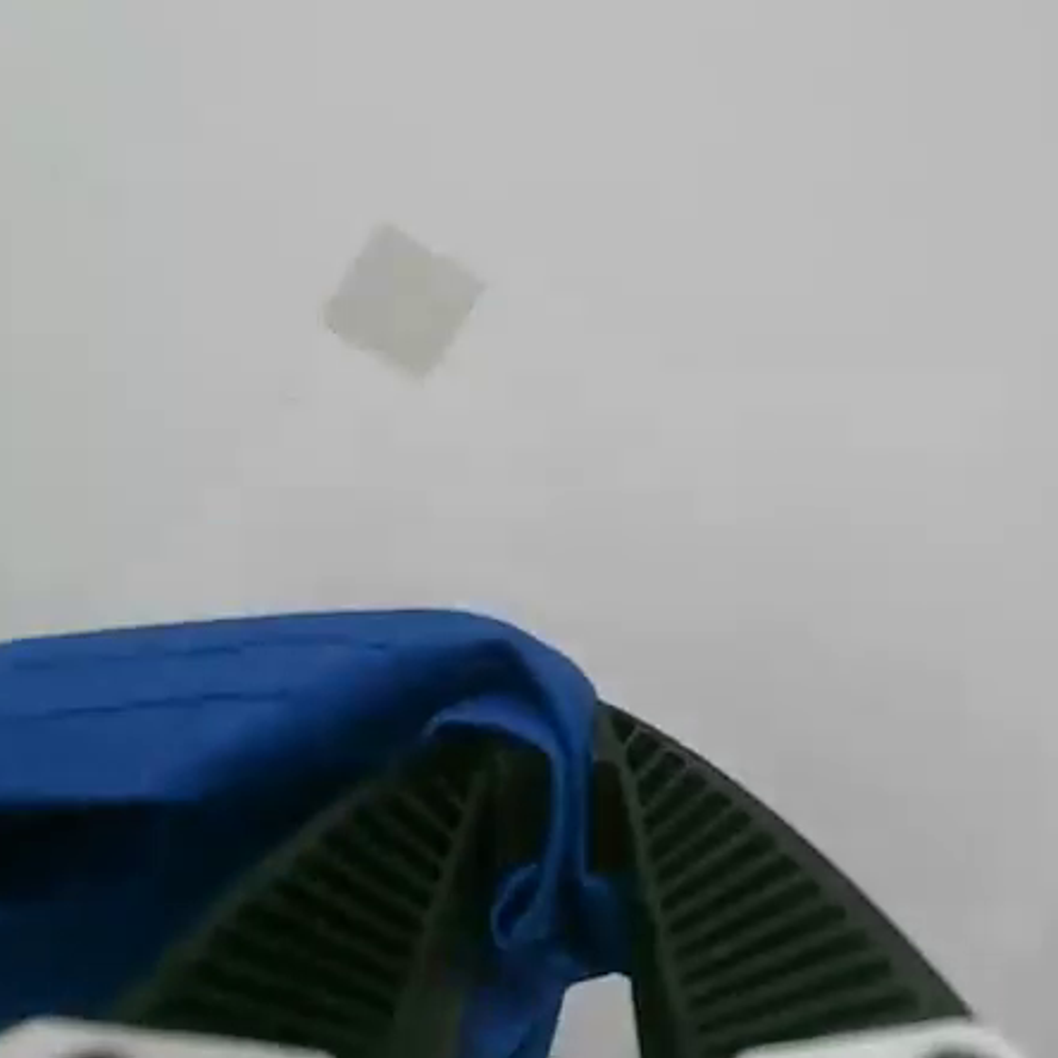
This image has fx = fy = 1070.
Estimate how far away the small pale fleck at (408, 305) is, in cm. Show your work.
Real size ≈ 5.9 cm
Edge pixels: (349, 270), (456, 333)
Size in pixels = √((456 − 349)² + (333 − 270)²) = 124 px
Depth = focal length × real size ÷ size in pixels = 1070 × 5.9 ÷ 124 = 50.9 cm
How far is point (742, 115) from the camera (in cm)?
55.5
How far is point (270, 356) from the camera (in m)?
0.532
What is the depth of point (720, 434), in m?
0.587
